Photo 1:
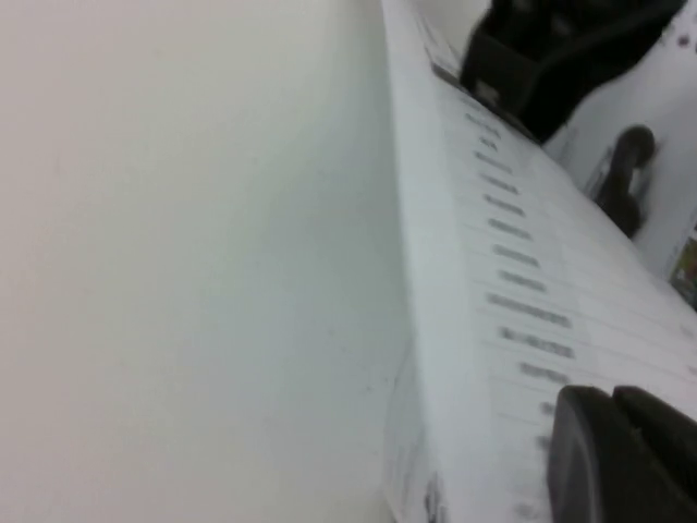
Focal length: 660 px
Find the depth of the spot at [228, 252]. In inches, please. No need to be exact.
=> 14 in
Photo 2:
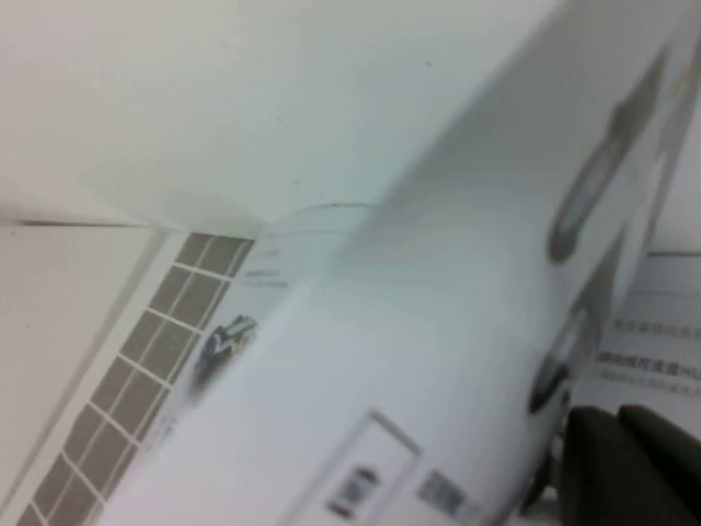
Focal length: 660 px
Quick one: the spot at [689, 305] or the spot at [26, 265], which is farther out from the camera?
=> the spot at [26, 265]
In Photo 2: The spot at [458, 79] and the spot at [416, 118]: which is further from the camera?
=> the spot at [416, 118]
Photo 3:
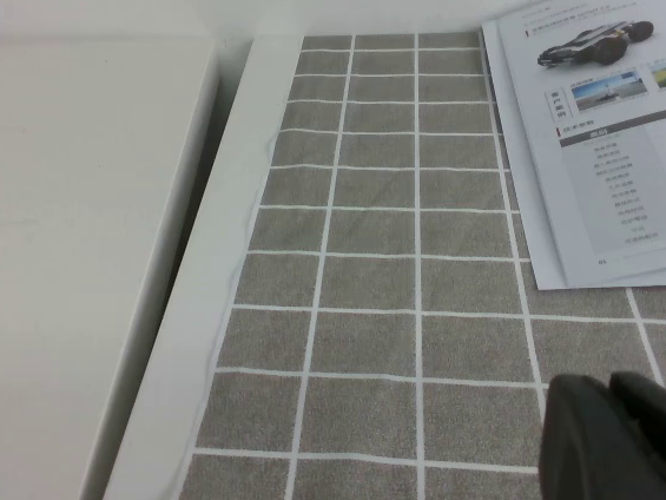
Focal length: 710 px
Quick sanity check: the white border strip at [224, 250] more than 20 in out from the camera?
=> no
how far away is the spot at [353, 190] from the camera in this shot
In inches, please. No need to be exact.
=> 17 in
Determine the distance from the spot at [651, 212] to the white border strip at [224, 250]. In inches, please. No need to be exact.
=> 9 in
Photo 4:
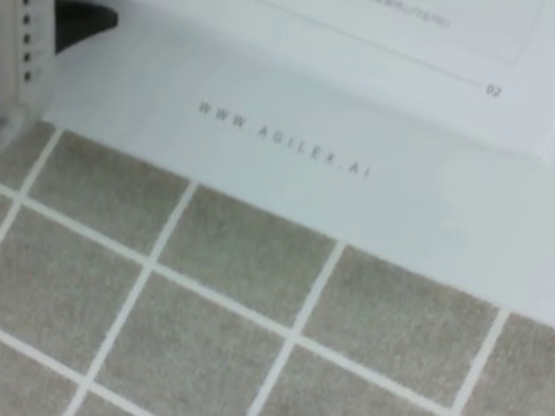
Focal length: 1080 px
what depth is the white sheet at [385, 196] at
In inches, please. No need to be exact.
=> 12 in
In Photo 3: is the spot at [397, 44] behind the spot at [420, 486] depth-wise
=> yes
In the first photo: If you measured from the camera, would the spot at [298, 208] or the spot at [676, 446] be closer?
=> the spot at [676, 446]
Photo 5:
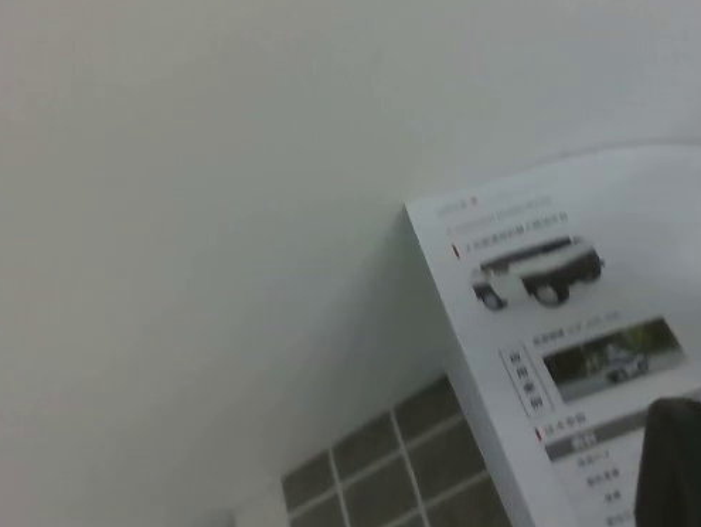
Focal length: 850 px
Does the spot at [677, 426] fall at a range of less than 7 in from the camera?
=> yes
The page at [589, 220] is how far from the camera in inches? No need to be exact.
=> 18 in
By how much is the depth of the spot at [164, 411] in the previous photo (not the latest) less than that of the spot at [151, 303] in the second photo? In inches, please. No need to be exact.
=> 7 in
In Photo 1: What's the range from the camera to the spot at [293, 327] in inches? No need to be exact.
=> 16 in
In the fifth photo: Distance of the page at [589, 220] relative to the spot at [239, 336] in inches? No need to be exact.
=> 8 in
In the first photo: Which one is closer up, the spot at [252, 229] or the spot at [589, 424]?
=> the spot at [589, 424]
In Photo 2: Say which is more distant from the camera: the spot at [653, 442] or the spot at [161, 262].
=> the spot at [161, 262]
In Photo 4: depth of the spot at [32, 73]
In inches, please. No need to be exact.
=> 7 in
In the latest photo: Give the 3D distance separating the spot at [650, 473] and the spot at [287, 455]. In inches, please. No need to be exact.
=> 18 in
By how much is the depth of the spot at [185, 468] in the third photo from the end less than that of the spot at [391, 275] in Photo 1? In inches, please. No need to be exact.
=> 5 in
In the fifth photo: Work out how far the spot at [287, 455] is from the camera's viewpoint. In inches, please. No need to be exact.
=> 21 in
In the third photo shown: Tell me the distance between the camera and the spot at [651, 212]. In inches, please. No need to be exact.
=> 15 in
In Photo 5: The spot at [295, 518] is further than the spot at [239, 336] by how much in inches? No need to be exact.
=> 6 in
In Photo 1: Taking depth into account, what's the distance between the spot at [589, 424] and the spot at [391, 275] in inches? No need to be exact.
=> 12 in
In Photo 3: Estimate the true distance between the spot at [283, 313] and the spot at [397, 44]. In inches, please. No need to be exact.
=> 12 in
